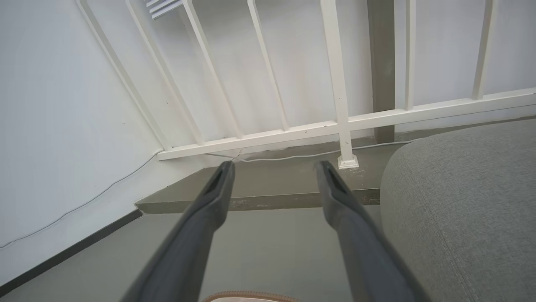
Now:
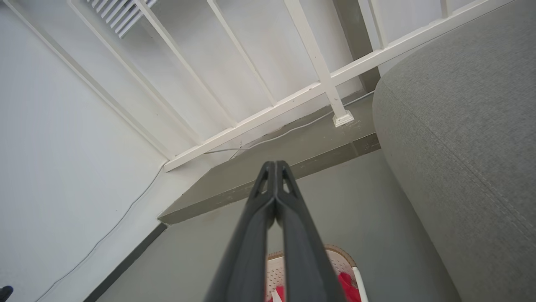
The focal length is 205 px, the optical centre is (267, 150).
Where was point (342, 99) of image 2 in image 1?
[352, 142]
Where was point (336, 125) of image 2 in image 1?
[340, 167]
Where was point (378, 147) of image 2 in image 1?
[375, 203]
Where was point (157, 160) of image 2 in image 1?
[152, 146]
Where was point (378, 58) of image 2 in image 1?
[399, 117]
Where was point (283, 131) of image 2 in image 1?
[285, 155]
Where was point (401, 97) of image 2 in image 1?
[419, 183]
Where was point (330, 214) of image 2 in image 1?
[310, 259]
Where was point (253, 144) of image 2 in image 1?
[252, 158]
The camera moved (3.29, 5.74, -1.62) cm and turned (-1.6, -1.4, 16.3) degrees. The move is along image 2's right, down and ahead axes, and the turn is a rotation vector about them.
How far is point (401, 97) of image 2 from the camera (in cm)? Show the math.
Match in image 1: (419, 183)
Lens distortion: small
Without the rotation = (419, 183) rotated by (1.6, 1.4, -16.3) degrees = (429, 132)
Parallax in y = 132 - 97 = 35 px
Pixels from centre = 132 - 150 = -18 px
Depth = (focal length * move down - pixels from centre * move ahead) / parallax = (205 * 5.74 - (-18) * (-1.62)) / 35 = (1176.7 - 29.16) / 35 = 1147.54 / 35 = 32.8 cm
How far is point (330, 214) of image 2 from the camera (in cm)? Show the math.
Match in image 1: (310, 259)
Lens distortion: small
Without the rotation = (310, 259) rotated by (1.6, 1.4, -16.3) degrees = (343, 236)
Parallax in y = 236 - 214 = 22 px
Pixels from centre = 236 - 150 = 86 px
Depth = (focal length * move down - pixels from centre * move ahead) / parallax = (205 * 5.74 - 86 * (-1.62)) / 22 = (1176.7 - (-139.32)) / 22 = 1316.02 / 22 = 59.8 cm
